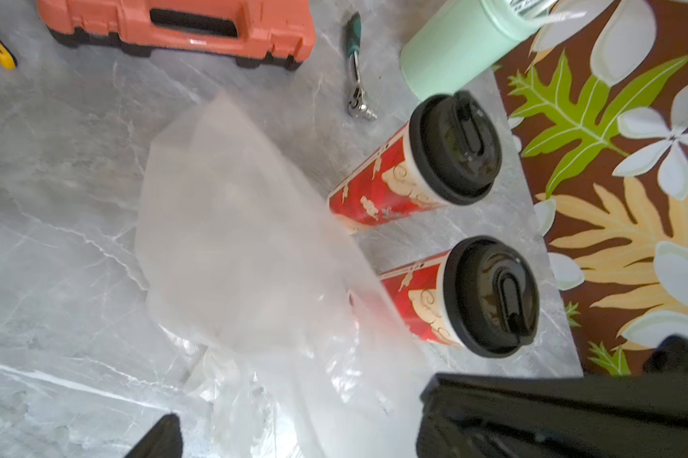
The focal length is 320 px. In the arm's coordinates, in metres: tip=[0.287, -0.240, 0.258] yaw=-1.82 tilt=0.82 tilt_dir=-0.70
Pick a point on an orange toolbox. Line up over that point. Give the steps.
Orange toolbox: at (233, 11)
Spot straight below the gripper: (192, 369)
Offset right in the image ~ 0.010 m
Offset up in the image ~ 0.349 m
Image right, in the arm's axes = (cos(yaw), sin(yaw)) = (cos(-1.82), sin(-1.82)) = (-0.247, -0.969)
Image up, in the arm's axes = (-sin(yaw), cos(yaw)) = (0.969, -0.247)
Move = offset right * image right + offset up * image up = 0.010 * (-0.247, -0.969) + 0.349 * (0.969, -0.247) = (0.336, -0.096) m
Goal = tip + move = (0.287, -0.240) + (0.336, -0.096) = (0.623, -0.336) m
Distance to move = sqrt(0.336**2 + (-0.096)**2) = 0.349 m
Already lined up (within 0.02 m)? 0.349 >= 0.02, so no
